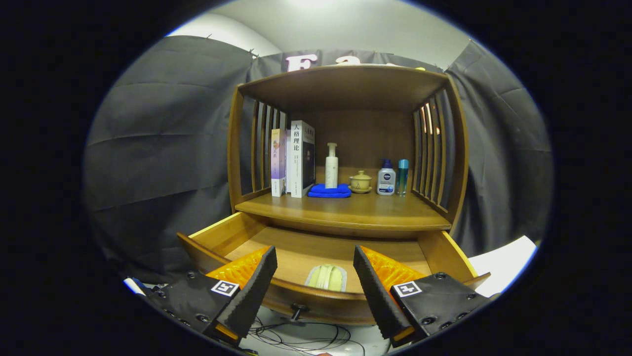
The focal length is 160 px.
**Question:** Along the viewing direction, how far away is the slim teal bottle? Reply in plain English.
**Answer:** The camera sees the slim teal bottle at a depth of 49.8 centimeters.

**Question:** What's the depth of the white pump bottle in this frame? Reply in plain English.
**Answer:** The camera sees the white pump bottle at a depth of 54.5 centimeters.

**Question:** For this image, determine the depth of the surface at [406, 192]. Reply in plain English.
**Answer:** The distance from the camera to the surface at [406, 192] comes out to 56.2 centimeters.

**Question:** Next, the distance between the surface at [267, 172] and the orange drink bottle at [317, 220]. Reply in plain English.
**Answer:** This image doesn't seem to have an orange drink bottle in it.

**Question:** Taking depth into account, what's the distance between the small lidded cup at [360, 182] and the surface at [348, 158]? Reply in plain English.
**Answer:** The Euclidean distance from the small lidded cup at [360, 182] to the surface at [348, 158] measures 14.3 centimeters.

